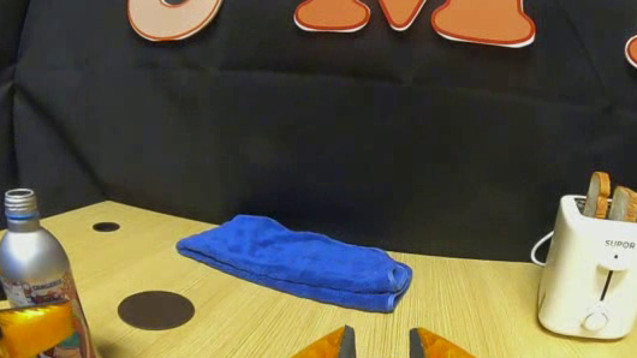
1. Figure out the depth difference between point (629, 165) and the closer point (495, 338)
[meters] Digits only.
0.070
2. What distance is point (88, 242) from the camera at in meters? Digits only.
0.610
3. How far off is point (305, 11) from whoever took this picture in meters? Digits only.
0.576
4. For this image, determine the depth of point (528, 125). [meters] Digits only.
0.514
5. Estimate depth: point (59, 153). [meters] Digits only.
0.841
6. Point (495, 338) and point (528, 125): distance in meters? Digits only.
0.354
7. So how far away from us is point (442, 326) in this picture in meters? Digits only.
0.431
